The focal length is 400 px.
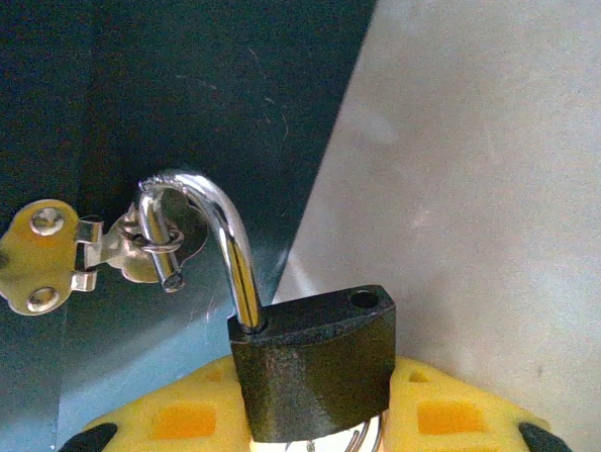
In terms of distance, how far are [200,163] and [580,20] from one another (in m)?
0.074

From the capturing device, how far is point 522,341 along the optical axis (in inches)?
2.91

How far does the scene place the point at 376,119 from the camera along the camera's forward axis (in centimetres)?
9.4

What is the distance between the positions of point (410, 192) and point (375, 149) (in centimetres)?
1.4

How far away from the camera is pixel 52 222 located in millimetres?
72

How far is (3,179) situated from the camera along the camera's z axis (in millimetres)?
66

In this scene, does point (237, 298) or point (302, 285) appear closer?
point (237, 298)

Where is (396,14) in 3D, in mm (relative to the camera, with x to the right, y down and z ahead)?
(21, -47, 89)

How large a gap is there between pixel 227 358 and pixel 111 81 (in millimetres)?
60

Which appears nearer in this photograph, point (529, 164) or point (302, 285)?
point (529, 164)

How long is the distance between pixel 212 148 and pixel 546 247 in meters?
0.069

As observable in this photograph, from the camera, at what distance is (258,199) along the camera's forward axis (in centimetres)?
10.2

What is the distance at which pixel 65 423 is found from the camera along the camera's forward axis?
101 mm

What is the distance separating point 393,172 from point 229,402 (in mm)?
60

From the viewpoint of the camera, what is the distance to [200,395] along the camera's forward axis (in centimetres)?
7.3

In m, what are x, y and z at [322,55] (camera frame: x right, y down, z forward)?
(0.005, -0.040, 0.092)

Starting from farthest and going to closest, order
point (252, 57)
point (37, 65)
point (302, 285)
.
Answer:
point (302, 285)
point (252, 57)
point (37, 65)

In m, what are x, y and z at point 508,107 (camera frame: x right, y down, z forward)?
(0.039, -0.022, 0.073)

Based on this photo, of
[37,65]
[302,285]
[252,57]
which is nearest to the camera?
[37,65]

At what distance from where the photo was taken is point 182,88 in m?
0.078

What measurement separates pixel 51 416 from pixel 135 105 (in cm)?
7.9

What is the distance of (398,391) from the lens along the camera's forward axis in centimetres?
7.3
